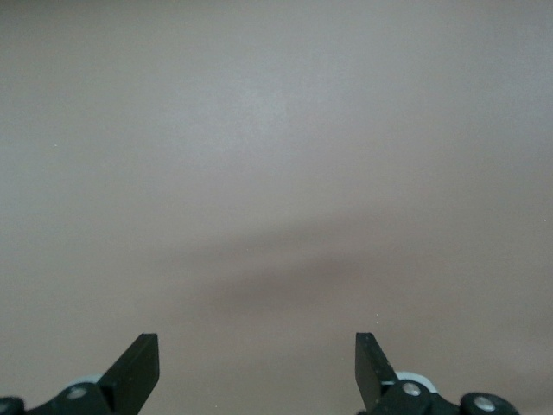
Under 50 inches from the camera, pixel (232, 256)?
Yep.
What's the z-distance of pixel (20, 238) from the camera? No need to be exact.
22 inches.
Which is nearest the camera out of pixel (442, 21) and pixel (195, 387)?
Pixel (442, 21).
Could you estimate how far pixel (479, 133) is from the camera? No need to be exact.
22 inches.
